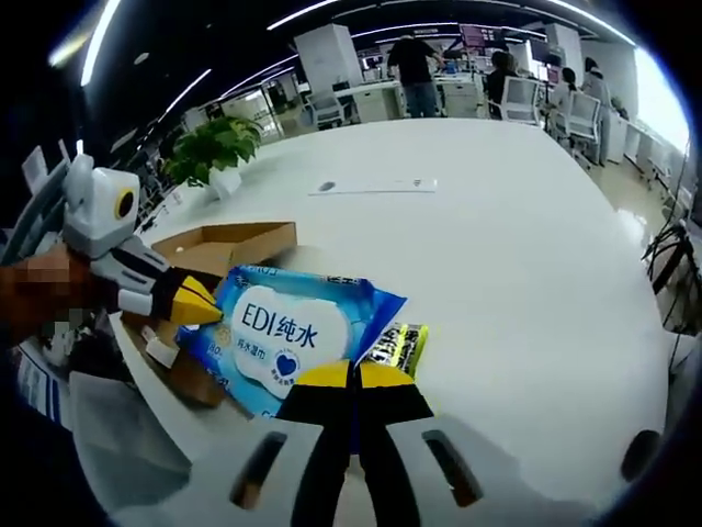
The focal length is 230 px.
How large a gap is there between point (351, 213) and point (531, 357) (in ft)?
1.211

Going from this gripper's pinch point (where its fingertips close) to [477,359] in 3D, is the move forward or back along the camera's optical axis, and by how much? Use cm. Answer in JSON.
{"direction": "forward", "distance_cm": 6.6}

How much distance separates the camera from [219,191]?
71.1cm

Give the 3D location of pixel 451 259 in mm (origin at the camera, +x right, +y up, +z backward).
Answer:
(134, 0, -291)

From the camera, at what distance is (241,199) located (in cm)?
66.0

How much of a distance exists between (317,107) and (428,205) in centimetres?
329.4

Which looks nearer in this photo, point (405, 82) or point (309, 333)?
point (309, 333)

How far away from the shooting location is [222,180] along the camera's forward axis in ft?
2.256

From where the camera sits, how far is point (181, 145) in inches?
20.18

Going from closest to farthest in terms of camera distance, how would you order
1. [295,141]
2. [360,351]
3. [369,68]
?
[360,351] → [295,141] → [369,68]

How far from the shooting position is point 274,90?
4.535 m

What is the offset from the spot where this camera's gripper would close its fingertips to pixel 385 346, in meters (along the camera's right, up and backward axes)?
(0.025, -0.039, -0.108)

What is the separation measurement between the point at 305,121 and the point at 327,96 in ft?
5.727

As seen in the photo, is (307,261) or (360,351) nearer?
(360,351)

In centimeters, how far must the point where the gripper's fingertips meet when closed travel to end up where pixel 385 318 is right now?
2.6

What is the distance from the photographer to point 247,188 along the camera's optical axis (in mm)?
715

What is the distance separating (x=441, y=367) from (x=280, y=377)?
0.157 meters

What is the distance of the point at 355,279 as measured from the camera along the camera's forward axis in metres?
0.141

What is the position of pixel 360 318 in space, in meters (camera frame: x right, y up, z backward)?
(0.005, -0.035, -0.132)

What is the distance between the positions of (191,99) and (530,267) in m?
7.328

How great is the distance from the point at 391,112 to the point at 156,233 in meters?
3.065

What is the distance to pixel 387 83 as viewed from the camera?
255.0 centimetres

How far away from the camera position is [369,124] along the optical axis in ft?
2.919

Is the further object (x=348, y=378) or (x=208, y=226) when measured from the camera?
(x=208, y=226)

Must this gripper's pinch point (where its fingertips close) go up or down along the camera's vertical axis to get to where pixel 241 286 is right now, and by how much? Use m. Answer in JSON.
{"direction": "up", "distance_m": 0.032}

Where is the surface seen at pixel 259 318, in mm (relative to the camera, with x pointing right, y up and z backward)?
(-68, -44, -158)

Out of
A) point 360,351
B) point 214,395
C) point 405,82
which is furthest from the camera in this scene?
point 405,82
